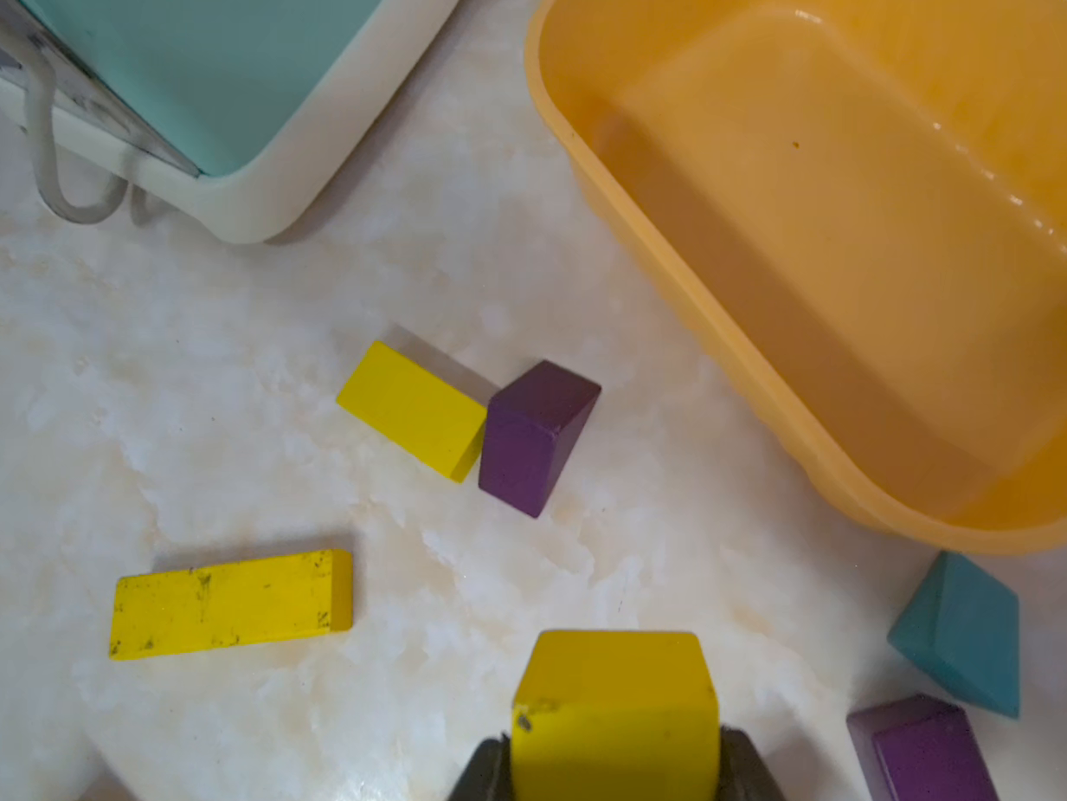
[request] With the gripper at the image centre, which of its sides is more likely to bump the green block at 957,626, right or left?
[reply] Right.
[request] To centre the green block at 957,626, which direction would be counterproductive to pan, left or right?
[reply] Left.
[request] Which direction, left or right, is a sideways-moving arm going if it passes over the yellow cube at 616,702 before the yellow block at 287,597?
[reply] Left.
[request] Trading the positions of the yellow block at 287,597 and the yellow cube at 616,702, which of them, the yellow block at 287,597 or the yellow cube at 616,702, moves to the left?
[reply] The yellow cube.
